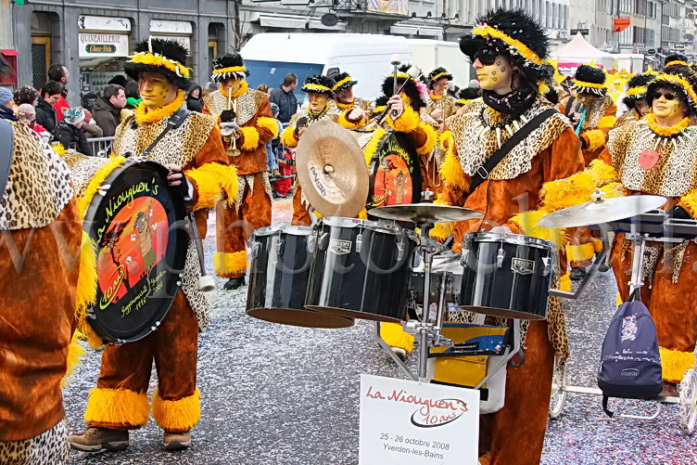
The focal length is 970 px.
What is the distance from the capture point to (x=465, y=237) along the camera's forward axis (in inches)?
134

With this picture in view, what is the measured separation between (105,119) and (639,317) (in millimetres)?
9334

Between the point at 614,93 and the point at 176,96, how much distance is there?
8.96 metres

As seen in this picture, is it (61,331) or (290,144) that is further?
(290,144)

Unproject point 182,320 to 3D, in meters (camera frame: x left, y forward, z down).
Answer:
(0.82, 4.83, 0.43)

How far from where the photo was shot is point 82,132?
1136 centimetres

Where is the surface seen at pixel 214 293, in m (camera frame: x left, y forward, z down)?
(1.17, 8.52, 0.53)

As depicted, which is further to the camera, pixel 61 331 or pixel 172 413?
pixel 172 413

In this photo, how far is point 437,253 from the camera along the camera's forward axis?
3480mm

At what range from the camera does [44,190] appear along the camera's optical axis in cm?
269

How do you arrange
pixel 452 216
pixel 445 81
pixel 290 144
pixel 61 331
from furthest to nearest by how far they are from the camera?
pixel 445 81, pixel 290 144, pixel 452 216, pixel 61 331

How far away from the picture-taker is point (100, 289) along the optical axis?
3595 millimetres

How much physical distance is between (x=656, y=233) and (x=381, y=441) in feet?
7.68

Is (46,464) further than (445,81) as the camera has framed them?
No

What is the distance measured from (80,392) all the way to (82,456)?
1.07 m

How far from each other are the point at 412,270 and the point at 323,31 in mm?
30075

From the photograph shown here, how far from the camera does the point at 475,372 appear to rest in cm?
382

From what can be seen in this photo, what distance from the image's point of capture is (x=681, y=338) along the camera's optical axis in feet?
18.2

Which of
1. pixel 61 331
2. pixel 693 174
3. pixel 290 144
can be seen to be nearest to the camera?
pixel 61 331

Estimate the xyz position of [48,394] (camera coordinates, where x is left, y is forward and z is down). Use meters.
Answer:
(0.84, 2.73, 0.45)

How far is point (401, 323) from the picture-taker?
339cm

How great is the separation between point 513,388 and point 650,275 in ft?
6.86

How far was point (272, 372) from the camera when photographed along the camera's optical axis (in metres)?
6.19
